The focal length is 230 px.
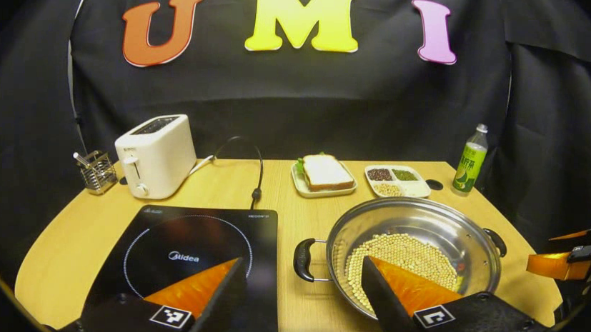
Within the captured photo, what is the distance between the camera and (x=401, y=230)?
13.30 inches

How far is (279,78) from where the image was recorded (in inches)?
23.74

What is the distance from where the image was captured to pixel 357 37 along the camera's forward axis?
22.07 inches

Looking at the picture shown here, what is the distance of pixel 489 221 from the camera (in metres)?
0.367

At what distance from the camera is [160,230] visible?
0.293 m

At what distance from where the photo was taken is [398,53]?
0.582m

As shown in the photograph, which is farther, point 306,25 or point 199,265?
point 306,25

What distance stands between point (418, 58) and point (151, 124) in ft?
2.658

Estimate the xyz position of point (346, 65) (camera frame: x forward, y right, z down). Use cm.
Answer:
(59.8, 14.7, -33.6)

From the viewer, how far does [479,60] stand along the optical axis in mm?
546

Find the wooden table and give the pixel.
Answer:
(67, 240)

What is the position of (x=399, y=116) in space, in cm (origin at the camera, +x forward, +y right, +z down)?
(67.5, 33.9, -18.4)

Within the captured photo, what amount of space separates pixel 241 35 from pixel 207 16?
0.456 feet

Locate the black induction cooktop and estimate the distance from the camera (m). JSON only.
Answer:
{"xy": [196, 255], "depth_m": 0.260}

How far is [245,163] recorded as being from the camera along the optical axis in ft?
2.051

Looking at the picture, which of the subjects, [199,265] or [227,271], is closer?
[227,271]

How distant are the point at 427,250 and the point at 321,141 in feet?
1.579

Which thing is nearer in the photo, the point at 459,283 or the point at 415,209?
the point at 459,283

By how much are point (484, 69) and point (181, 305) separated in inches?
39.69
